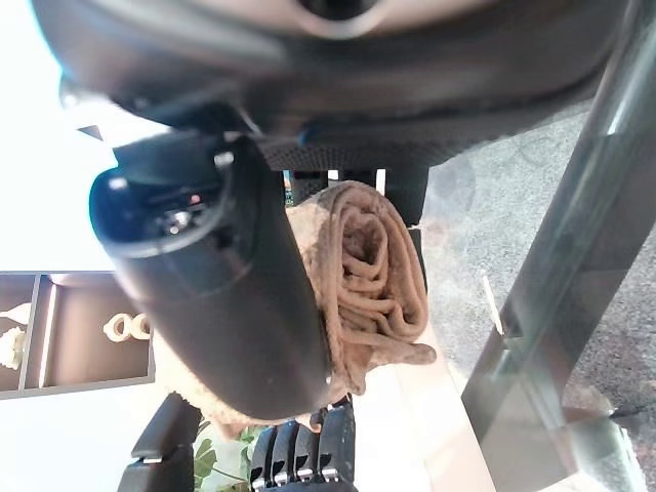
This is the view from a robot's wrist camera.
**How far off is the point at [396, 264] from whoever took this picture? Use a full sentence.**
Measured from the camera, the point at [396, 264] is 3.9 in away.

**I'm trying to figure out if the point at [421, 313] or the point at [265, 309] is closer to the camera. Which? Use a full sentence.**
Weighing the point at [421, 313] against the point at [265, 309] for camera distance, the nearer is the point at [265, 309].

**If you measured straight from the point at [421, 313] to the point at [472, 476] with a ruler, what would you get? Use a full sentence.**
The distance of the point at [421, 313] from the point at [472, 476] is about 9.2 in.

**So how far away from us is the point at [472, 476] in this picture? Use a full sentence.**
Seen from the camera, the point at [472, 476] lies at a depth of 9.8 in.

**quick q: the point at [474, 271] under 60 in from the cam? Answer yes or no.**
Yes

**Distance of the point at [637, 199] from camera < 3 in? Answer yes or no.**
No

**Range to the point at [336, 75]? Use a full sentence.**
The range from the camera to the point at [336, 75] is 1.7 in.

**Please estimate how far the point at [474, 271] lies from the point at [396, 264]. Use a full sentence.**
The point at [396, 264] lies at a distance from the point at [474, 271] of about 26.9 in.

